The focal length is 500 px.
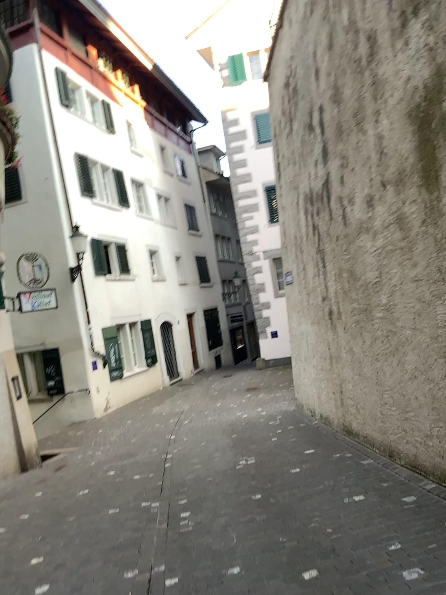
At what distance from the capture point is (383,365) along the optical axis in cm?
464

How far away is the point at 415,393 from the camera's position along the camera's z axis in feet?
14.1

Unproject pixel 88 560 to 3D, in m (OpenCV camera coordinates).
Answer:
(-0.97, 1.95, 3.59)

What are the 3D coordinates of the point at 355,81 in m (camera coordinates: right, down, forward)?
(1.31, -2.05, 4.85)

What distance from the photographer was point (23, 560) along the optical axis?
12.2 feet

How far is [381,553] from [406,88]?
3223 millimetres

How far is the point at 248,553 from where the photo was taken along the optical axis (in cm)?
328

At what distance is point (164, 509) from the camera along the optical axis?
4516 mm

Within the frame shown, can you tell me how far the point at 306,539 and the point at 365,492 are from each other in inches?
35.5

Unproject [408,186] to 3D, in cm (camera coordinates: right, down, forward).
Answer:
(146, -82, 388)

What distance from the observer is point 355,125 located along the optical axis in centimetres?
495

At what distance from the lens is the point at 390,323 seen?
4426 millimetres

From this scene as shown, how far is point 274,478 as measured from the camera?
15.9ft

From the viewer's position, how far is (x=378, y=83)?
430cm
